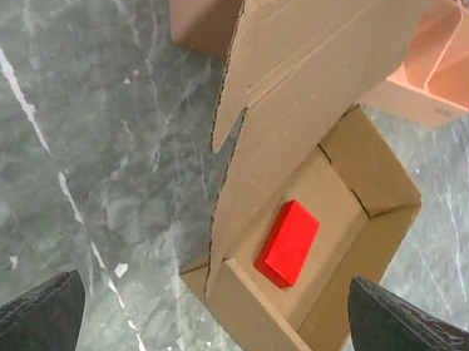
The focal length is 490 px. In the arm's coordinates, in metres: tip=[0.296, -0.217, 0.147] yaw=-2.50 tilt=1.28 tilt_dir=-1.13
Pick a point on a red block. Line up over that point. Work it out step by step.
Red block: pixel (280, 260)
Where the gripper would land: (77, 334)
Error right in the image ≈ 0.127 m
Error up in the image ≈ 0.058 m
Image right, in the arm's axes = (cos(yaw), sin(yaw)) = (cos(-2.50), sin(-2.50)) = (-0.801, -0.598)
Image up, in the arm's axes = (-sin(yaw), cos(yaw)) = (0.598, -0.801)
Move = error right · image right + error up · image up = 0.127 · (-0.801, -0.598) + 0.058 · (0.598, -0.801) = (-0.067, -0.122) m
New position = tip + move = (0.296, -0.217) + (-0.067, -0.122) = (0.229, -0.339) m
Length of the move = √((-0.067)² + (-0.122)²) = 0.139 m
Lined up before moving (within 0.02 m)? 0.139 ≥ 0.02, so no
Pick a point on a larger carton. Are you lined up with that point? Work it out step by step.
Larger carton: pixel (325, 24)
Where the gripper would land: (77, 334)
Error right in the image ≈ 0.055 m
Error up in the image ≈ 0.129 m
Image right, in the arm's axes = (cos(yaw), sin(yaw)) = (cos(-2.50), sin(-2.50)) = (-0.801, -0.598)
Image up, in the arm's axes = (-sin(yaw), cos(yaw)) = (0.598, -0.801)
Move = error right · image right + error up · image up = 0.055 · (-0.801, -0.598) + 0.129 · (0.598, -0.801) = (0.033, -0.136) m
New position = tip + move = (0.296, -0.217) + (0.033, -0.136) = (0.329, -0.353) m
Length of the move = √(0.033² + (-0.136)²) = 0.140 m
Lined up (within 0.02 m)? 0.140 ≥ 0.02, so no
